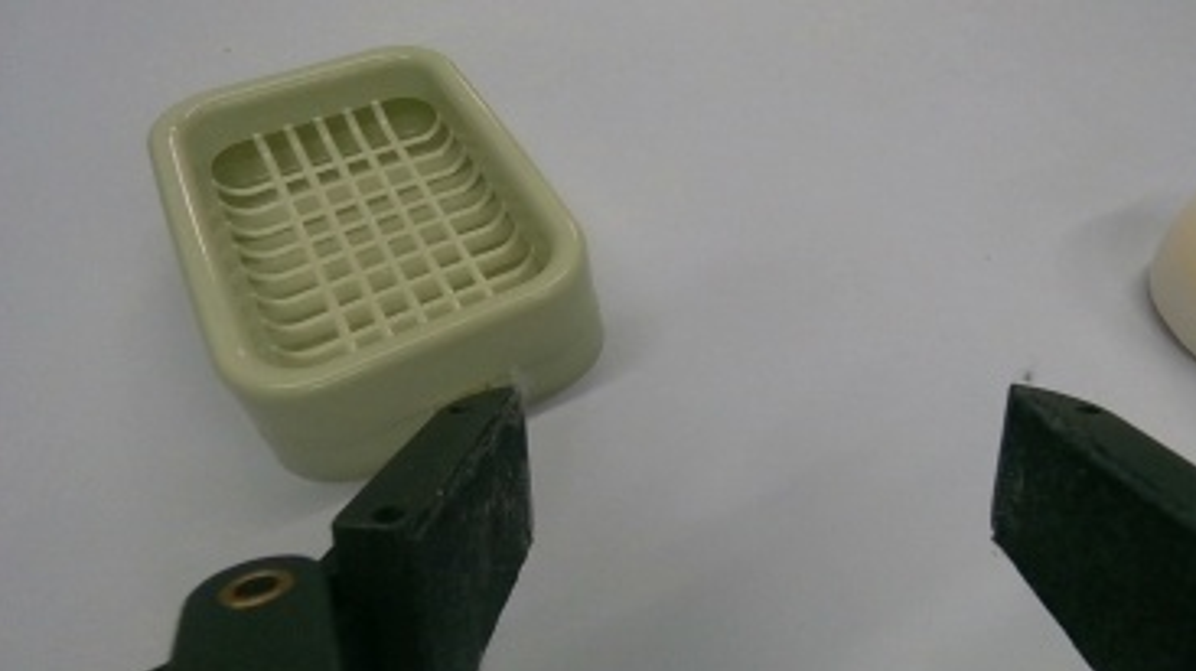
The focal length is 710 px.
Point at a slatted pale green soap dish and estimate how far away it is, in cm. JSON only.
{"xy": [379, 236], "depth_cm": 18.8}
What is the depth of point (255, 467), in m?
0.166
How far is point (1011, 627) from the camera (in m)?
0.150
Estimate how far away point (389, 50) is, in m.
0.214
